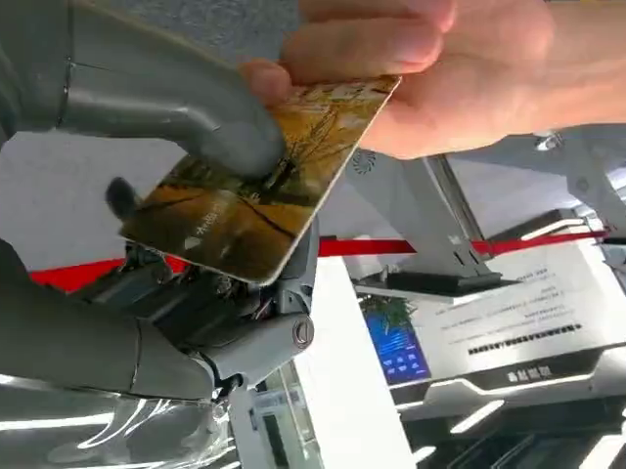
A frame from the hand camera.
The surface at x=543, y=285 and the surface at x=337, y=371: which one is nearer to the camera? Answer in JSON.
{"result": "surface at x=337, y=371"}
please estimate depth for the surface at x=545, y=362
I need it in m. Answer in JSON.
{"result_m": 6.98}
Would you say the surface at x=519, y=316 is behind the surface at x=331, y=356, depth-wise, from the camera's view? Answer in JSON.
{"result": true}
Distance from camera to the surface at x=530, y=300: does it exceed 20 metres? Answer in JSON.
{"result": false}
